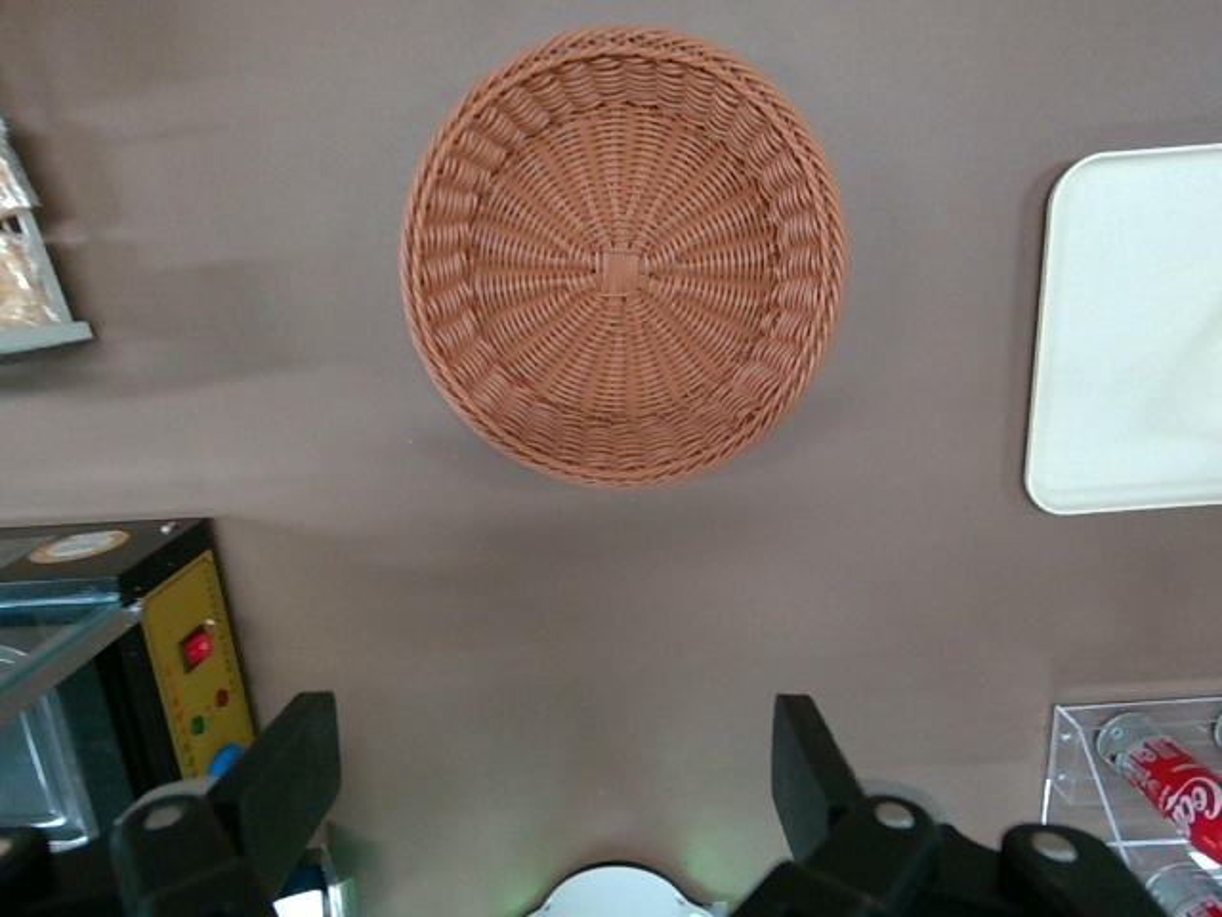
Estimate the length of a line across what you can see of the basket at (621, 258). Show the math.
Physical size ≈ 28.9 cm
Opposite edges: (401, 257), (844, 257)
Apparent size = 844 - 401 = 443 px
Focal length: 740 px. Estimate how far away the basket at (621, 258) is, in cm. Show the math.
Depth = focal length × physical size / apparent size = 740 × 28.9 / 443 = 48.3 cm
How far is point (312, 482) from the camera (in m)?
0.58
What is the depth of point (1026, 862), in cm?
9.3
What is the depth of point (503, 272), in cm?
53.0
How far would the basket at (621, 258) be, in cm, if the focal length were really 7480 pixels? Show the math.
Depth = focal length × physical size / apparent size = 7480 × 28.9 / 443 = 488.0 cm
